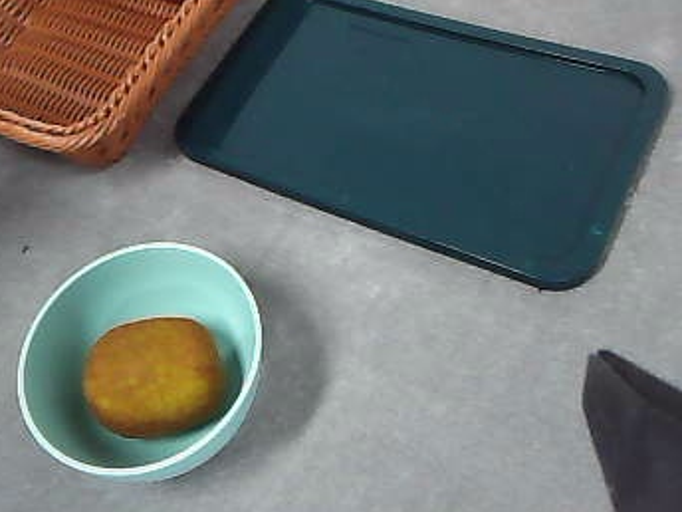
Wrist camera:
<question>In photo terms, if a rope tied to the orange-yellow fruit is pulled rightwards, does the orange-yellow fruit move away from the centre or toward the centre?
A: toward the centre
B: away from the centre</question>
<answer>A</answer>
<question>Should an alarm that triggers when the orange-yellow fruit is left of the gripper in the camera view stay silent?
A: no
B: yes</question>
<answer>A</answer>
